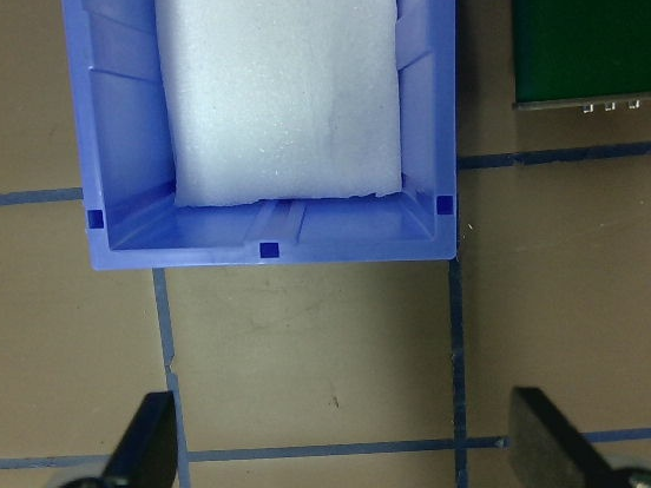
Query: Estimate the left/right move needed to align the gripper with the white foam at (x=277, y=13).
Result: 0.027 metres to the left
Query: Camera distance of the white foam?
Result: 0.378 metres
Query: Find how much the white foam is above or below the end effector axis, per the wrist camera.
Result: 0.166 metres up
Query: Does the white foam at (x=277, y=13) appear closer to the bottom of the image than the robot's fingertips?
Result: no
